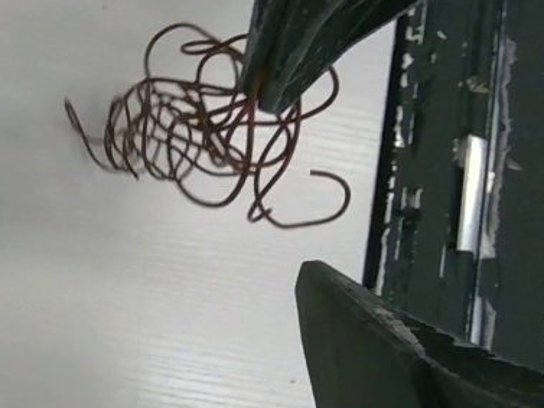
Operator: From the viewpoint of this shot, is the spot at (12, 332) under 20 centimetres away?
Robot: nope
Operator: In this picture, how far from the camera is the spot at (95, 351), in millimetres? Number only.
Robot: 319
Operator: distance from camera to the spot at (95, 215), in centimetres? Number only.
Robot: 32.3
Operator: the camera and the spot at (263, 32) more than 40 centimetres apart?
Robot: nope
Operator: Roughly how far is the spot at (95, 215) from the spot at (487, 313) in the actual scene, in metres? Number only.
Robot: 0.237
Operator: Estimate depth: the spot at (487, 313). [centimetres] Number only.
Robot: 39.9
